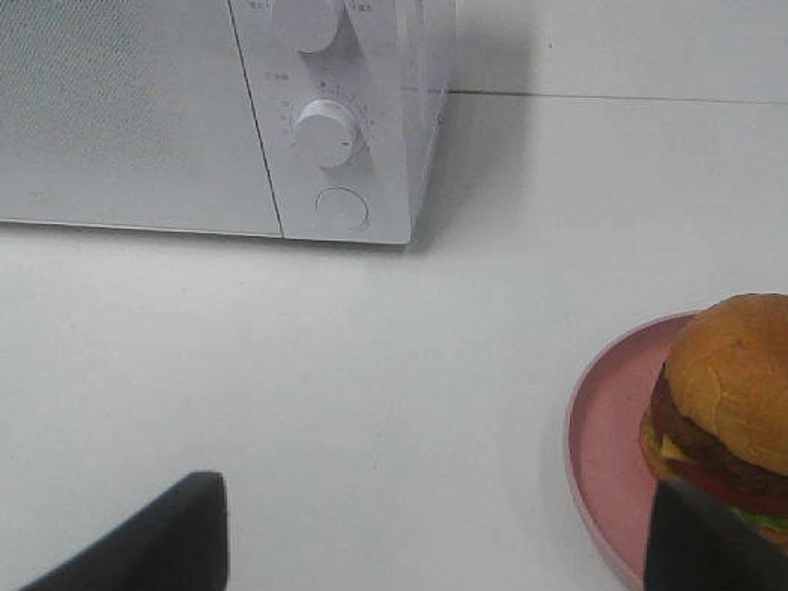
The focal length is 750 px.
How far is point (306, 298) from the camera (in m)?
0.51
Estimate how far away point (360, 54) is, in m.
0.43
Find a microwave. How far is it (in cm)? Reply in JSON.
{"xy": [278, 119], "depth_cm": 46.7}
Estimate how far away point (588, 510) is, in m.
0.38
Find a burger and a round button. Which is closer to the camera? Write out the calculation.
Burger: pixel (772, 412), depth ≈ 31.8 cm
Round button: pixel (345, 211), depth ≈ 51.1 cm
Depths: 31.8 < 51.1
Closer to the camera: burger
